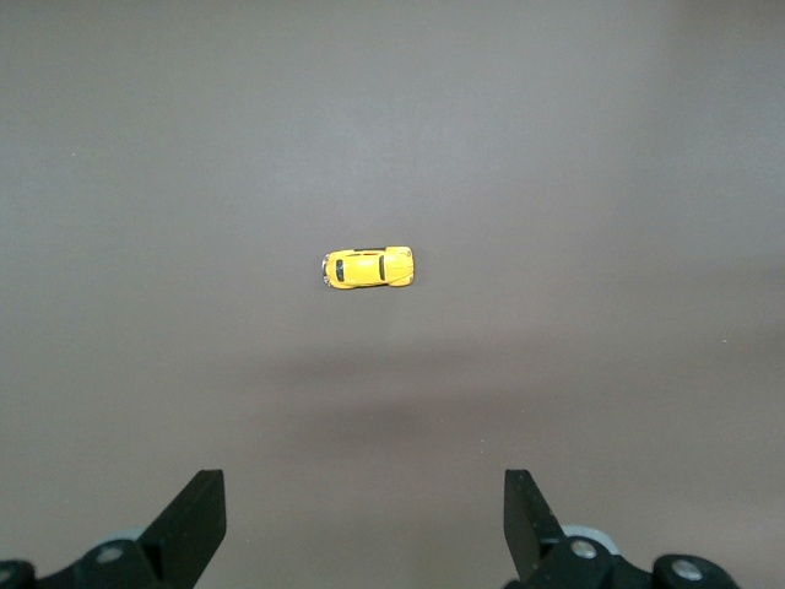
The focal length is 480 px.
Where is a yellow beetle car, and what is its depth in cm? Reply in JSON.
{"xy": [372, 266], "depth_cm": 56.2}
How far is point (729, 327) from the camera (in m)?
0.610
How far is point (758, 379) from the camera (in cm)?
62.1
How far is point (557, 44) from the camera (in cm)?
55.4
